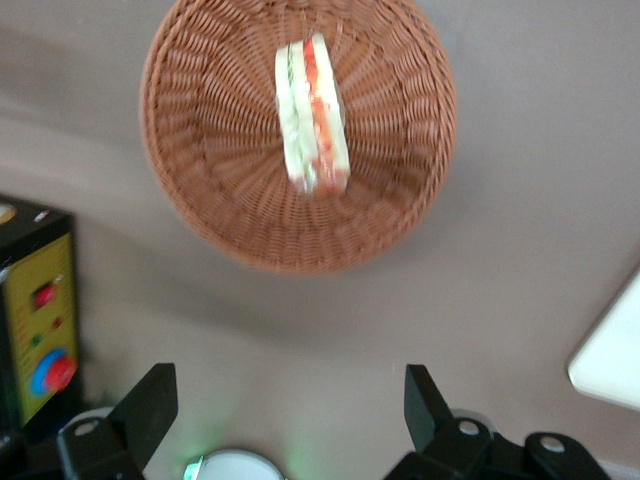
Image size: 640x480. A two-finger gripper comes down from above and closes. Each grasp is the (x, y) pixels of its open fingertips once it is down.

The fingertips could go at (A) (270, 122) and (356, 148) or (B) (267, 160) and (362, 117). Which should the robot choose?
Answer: B

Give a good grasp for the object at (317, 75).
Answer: [[271, 148], [356, 121]]

